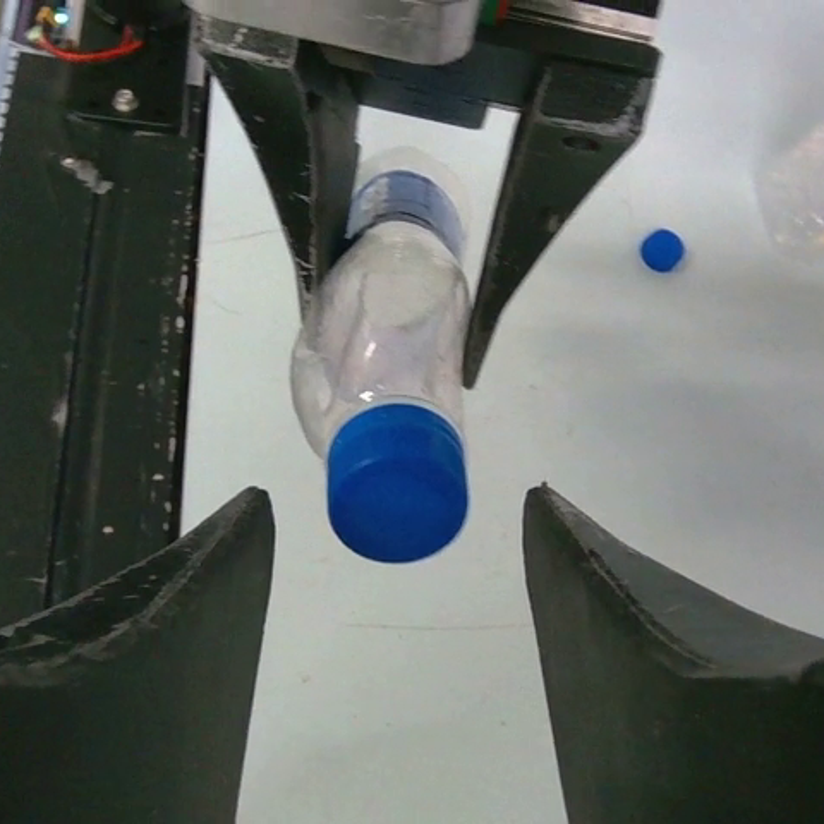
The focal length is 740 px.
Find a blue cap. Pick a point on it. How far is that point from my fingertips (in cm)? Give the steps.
Where the fingertips would meet: at (395, 502), depth ≈ 14.9 cm
Blue cap: at (395, 454), depth ≈ 14.4 cm
Ahead = object depth - fingertip depth = 14.4 - 14.9 = -0.5 cm
Right of the fingertips ≈ 0.0 cm
Down from the fingertips ≈ -1.0 cm
Total distance = sqrt(ahead^2 + right^2 + down^2) = sqrt((-0.5)^2 + 0.0^2 + (-1.0)^2) = 1.1 cm
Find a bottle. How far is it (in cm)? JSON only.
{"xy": [380, 342], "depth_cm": 17.6}
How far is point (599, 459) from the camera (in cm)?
48.6
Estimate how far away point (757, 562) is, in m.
0.49
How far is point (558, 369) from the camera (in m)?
0.50
